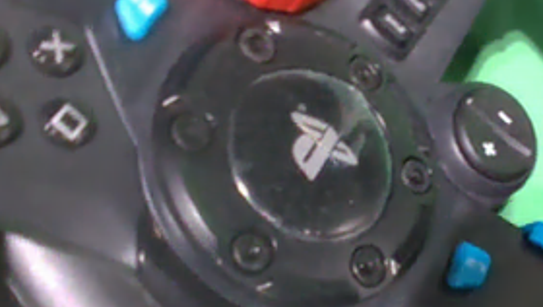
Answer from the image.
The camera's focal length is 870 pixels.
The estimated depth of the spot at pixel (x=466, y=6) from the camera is 9.0 inches.
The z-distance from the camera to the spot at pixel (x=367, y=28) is 8.5 inches.
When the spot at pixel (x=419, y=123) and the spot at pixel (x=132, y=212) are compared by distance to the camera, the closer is the spot at pixel (x=132, y=212).
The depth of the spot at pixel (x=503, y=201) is 8.8 inches.
